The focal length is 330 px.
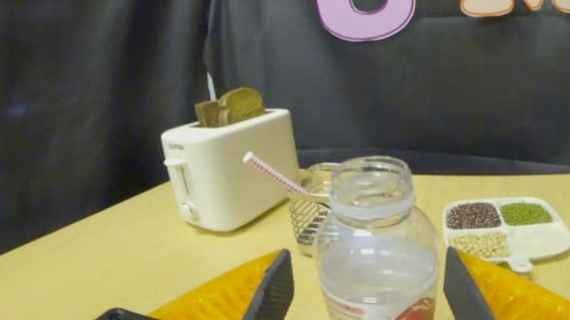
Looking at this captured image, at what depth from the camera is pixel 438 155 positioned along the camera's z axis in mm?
735

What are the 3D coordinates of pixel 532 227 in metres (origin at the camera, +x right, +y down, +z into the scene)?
(0.280, 0.102, 0.307)

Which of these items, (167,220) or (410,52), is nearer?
(167,220)

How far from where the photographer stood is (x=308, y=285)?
1.169 ft

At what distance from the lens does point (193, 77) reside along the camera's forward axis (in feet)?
3.460

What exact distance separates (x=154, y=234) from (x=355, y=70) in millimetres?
633

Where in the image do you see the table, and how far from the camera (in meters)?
[124,258], 0.460 meters

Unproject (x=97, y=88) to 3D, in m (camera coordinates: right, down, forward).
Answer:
(-0.533, -0.199, 0.798)

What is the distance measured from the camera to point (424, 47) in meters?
0.669

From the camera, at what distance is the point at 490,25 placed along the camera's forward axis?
0.556m

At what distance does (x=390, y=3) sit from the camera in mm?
686

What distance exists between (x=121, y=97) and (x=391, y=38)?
749 mm

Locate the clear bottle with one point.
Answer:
[377,273]

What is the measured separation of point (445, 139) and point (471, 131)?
0.222 feet

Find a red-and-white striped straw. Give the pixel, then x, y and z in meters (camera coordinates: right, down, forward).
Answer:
(271, 172), at (-0.015, 0.016, 0.365)

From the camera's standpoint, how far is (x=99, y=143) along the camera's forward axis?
816 mm

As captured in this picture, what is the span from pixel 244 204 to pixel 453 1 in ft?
2.103

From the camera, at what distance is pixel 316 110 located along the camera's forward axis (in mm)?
919

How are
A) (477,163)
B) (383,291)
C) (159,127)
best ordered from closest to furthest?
(383,291) → (477,163) → (159,127)

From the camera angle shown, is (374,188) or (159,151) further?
(159,151)

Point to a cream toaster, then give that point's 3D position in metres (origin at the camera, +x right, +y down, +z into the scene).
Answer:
(229, 168), at (-0.081, 0.015, 0.484)
